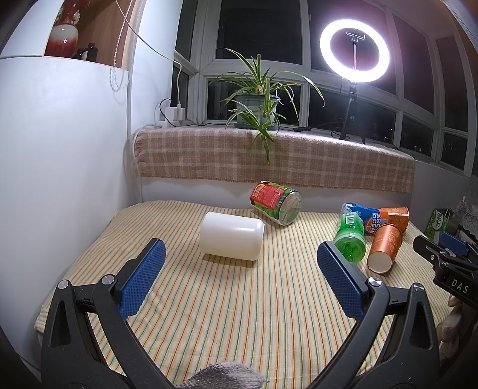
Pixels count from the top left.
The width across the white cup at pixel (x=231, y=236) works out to 97 mm.
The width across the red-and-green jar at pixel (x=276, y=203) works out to 77 mm.
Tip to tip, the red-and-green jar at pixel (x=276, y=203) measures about 120 mm.
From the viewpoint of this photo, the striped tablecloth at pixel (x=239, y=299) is 218 mm away.
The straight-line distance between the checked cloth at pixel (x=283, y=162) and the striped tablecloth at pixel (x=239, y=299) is 348 mm.
